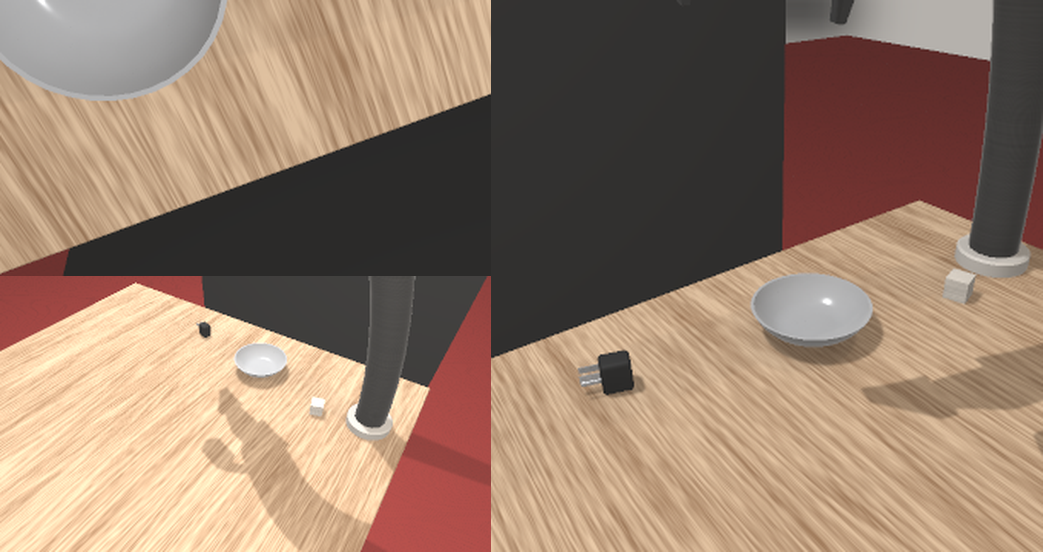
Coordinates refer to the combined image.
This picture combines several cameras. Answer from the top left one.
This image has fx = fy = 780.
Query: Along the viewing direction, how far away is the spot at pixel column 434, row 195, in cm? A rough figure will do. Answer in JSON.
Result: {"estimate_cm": 97}
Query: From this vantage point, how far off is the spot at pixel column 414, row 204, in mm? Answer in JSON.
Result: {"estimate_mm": 969}
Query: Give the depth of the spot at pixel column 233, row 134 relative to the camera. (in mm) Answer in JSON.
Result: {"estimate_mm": 465}
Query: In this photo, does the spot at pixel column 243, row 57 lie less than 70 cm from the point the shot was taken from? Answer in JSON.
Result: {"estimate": true}
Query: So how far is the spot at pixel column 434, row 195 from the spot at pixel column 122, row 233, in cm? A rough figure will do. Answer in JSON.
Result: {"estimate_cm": 47}
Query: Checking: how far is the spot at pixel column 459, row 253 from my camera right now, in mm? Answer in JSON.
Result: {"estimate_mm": 866}
